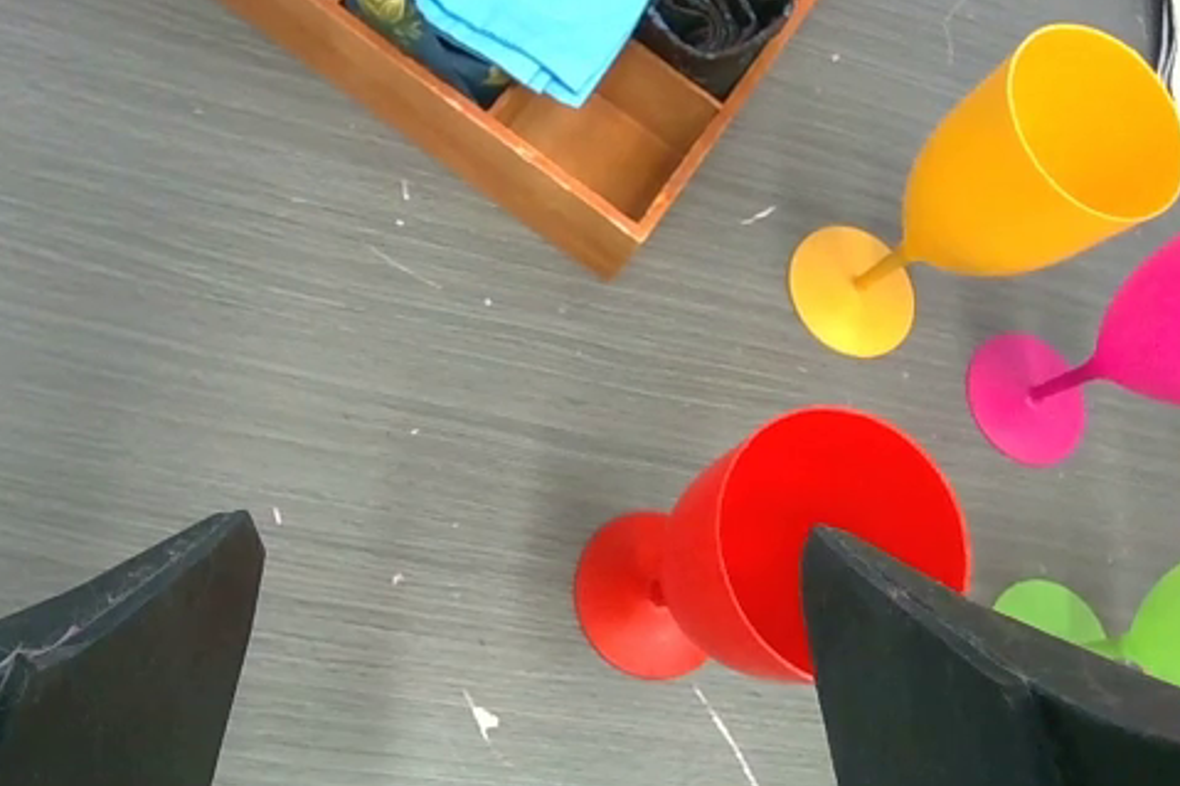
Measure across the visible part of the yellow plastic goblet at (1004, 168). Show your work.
Actual span ~ 18.1 cm
Opposite edges: (789, 278), (1163, 89)
Span in the image = sqrt((1163 - 789)**2 + (278 - 89)**2) = 419 px
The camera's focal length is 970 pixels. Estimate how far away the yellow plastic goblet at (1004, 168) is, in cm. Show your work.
Depth = focal length * actual span / span in the image = 970 * 18.1 / 419 = 41.9 cm
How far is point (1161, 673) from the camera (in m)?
0.386
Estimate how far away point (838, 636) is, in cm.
13.1
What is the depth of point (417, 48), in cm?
42.0
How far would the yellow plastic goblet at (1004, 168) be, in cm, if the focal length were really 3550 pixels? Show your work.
Depth = focal length * actual span / span in the image = 3550 * 18.1 / 419 = 153.4 cm
